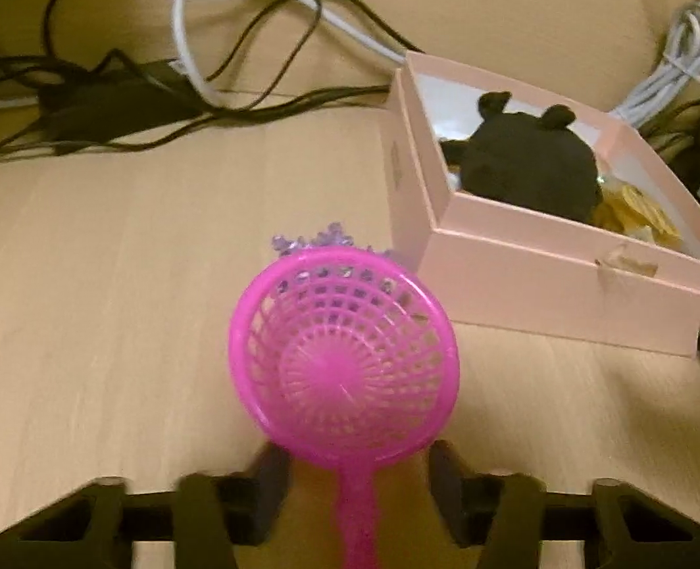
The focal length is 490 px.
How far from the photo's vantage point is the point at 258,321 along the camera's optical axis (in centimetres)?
16.8

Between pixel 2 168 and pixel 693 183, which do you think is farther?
pixel 693 183

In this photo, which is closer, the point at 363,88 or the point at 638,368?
the point at 638,368

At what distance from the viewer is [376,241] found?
270 millimetres

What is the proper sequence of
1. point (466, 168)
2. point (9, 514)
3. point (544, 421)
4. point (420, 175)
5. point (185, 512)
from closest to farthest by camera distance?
point (185, 512) < point (9, 514) < point (544, 421) < point (420, 175) < point (466, 168)

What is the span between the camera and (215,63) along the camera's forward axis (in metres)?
0.350

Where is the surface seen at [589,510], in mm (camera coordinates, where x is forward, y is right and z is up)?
(78, 45, -42)

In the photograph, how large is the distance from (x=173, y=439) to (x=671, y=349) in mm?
271

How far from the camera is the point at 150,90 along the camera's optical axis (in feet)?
0.973

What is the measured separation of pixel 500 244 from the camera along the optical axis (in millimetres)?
207

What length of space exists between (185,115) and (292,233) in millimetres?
140

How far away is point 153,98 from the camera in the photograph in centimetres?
30.1

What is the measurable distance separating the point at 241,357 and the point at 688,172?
1.436ft

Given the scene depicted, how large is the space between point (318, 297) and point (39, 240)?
15.9 cm

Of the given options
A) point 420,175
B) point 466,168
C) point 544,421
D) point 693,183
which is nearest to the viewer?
point 544,421

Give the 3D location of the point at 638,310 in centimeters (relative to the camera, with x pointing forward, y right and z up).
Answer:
(22.8, 15.1, -1.1)

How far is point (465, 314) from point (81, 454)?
179 mm

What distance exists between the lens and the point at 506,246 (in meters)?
0.207

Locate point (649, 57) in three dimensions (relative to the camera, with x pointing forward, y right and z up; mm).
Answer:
(369, 278, 221)

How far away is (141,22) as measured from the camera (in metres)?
0.316

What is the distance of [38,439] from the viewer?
0.492 ft

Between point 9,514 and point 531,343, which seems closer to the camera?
point 9,514

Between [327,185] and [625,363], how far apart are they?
203mm
